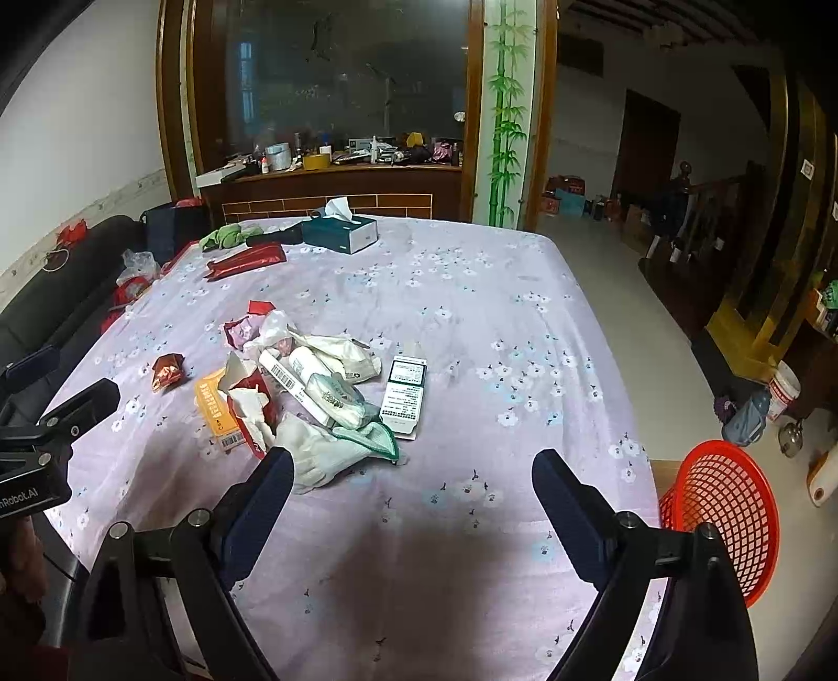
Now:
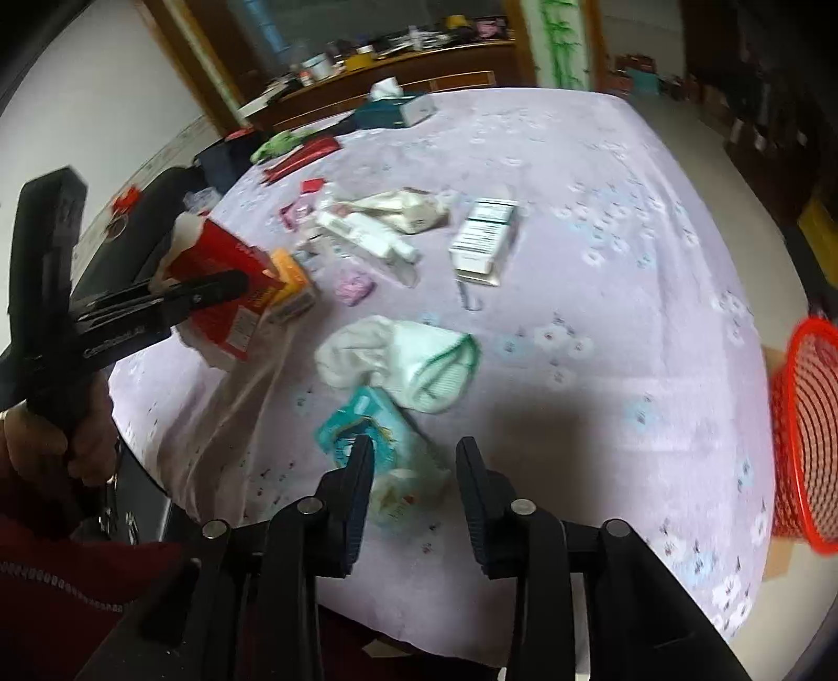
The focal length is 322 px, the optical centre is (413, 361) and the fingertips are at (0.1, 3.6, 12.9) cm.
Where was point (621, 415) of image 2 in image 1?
[529, 550]
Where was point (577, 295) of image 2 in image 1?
[492, 454]
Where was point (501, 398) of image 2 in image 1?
[427, 541]
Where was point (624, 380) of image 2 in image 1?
[531, 523]
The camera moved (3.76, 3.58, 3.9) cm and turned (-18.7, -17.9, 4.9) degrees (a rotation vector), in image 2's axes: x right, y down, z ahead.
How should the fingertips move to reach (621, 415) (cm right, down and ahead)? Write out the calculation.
Same point in image 1: (529, 550)
Lens distortion: too large to triangulate
Estimated depth ≈ 16.9 cm
Right of the camera ≈ 13.1 cm
Down from the camera ≈ 3.4 cm
From the fingertips = (right, down, depth) - fingertips = (13.1, 3.4, 16.9) - (0.1, 3.6, 12.9) = (13.0, -0.2, 4.0) cm
If I closed now, would that point be between the fingertips? no
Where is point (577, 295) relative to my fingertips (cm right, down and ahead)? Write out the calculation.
Same point in image 1: (492, 454)
Lens distortion: too large to triangulate
Estimated depth ≈ 22.1 cm
Right of the camera ≈ 12.6 cm
Down from the camera ≈ -5.1 cm
From the fingertips = (right, down, depth) - fingertips = (12.6, -5.1, 22.1) - (0.1, 3.6, 12.9) = (12.5, -8.7, 9.2) cm
If I closed now, would that point be between the fingertips? no
